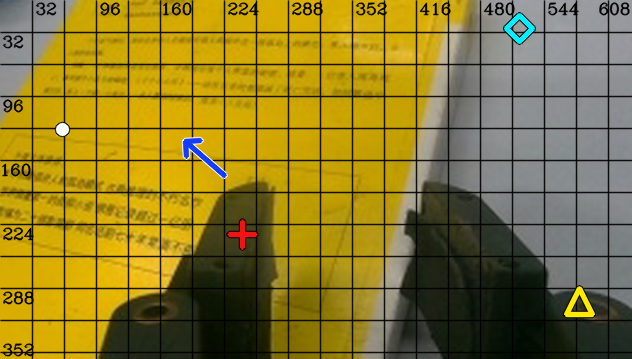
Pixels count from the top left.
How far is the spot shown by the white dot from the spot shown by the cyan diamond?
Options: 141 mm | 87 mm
141 mm
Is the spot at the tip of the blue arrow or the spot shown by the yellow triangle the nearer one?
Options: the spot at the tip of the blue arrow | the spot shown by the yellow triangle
the spot shown by the yellow triangle
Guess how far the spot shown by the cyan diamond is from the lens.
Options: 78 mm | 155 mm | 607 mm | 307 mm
155 mm
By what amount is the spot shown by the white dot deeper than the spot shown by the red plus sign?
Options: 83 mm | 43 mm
83 mm
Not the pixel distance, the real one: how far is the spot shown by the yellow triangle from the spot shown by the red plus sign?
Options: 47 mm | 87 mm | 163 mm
47 mm
